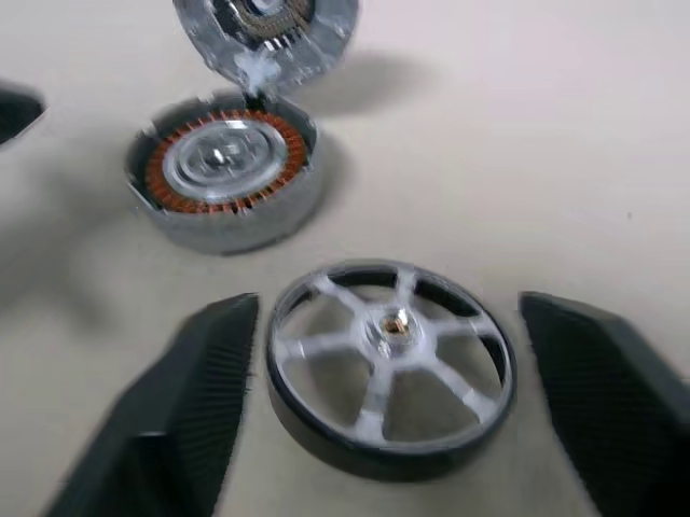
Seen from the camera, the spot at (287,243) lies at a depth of 0.189 metres.
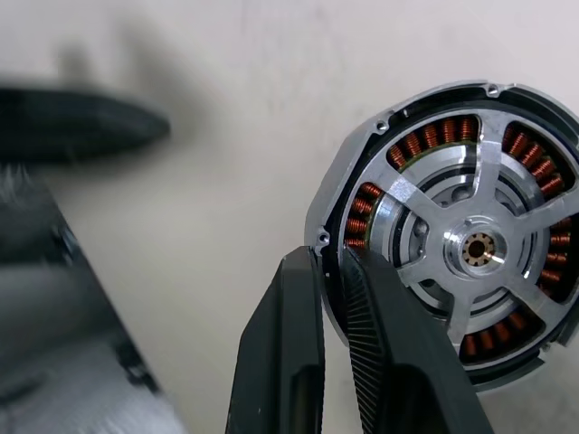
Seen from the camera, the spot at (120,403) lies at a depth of 0.132 metres.
